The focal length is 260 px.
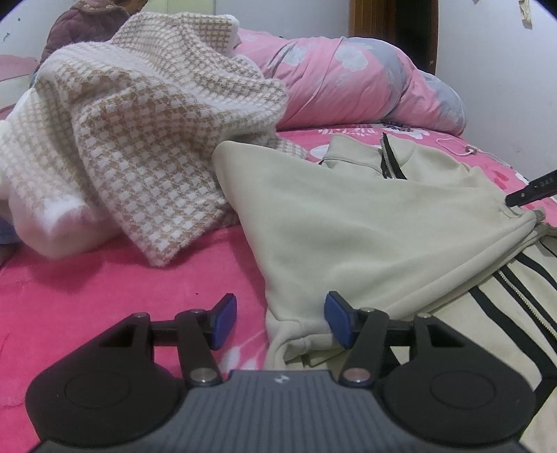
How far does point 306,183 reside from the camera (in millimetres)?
207

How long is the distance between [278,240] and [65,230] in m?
0.164

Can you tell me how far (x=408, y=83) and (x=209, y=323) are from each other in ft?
2.726

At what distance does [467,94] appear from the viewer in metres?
1.201

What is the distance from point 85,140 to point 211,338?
0.587ft

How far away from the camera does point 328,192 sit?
0.211 meters

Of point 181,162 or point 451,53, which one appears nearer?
point 181,162

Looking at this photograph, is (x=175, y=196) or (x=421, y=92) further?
(x=421, y=92)

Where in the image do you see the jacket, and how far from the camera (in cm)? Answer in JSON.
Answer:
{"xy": [348, 223], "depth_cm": 18.4}

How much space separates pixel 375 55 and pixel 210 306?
69.1 cm

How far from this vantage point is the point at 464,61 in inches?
43.53

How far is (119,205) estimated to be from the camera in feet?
0.565

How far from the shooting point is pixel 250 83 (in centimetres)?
33.0

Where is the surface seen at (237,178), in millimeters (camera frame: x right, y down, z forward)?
(-33, -47, 198)

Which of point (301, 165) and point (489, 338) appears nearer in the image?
point (489, 338)

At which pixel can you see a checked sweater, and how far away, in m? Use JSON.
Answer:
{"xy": [132, 139], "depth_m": 0.180}

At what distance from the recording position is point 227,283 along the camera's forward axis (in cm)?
18.8

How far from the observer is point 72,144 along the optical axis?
0.556ft

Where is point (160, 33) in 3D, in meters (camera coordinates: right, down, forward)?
(-0.187, -0.319, 0.279)
